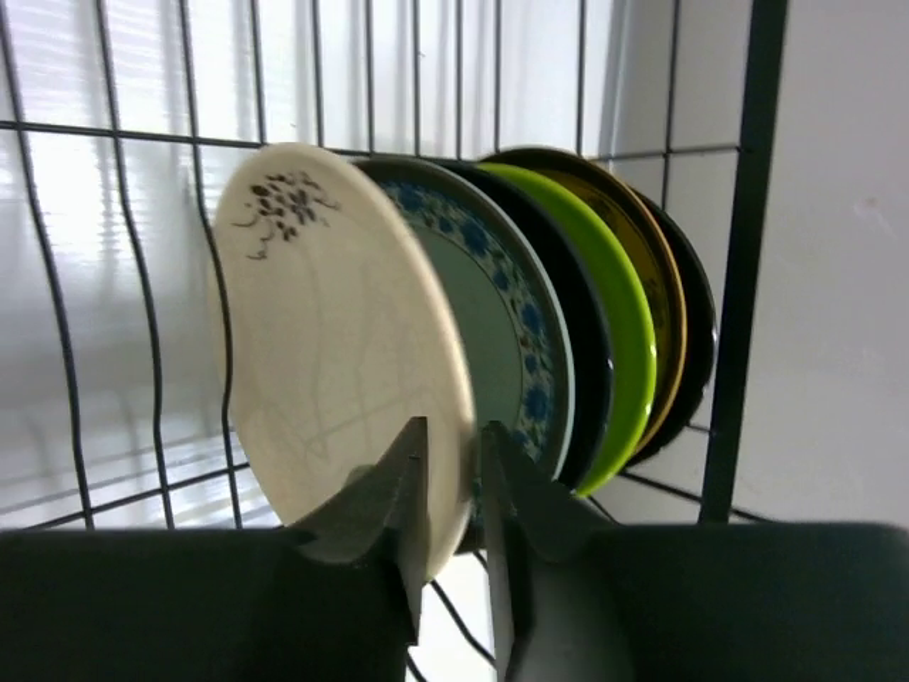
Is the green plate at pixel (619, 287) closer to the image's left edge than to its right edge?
no
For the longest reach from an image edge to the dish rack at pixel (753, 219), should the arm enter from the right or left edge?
left
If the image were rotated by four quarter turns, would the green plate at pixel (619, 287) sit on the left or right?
right
